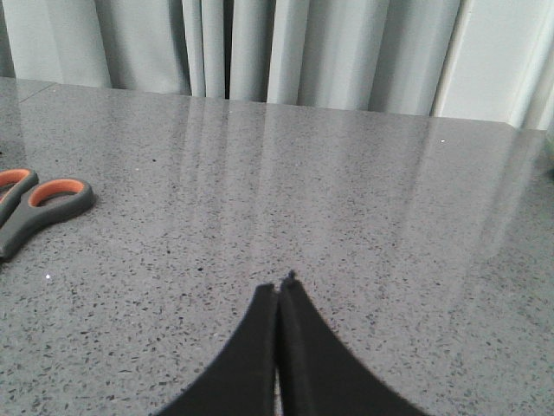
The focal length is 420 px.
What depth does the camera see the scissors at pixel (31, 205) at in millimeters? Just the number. 283
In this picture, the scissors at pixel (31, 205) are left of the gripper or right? left
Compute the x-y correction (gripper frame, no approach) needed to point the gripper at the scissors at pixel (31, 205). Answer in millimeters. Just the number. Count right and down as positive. [-163, 33]
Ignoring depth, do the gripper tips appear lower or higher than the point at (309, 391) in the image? higher
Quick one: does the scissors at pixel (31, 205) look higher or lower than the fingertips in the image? higher
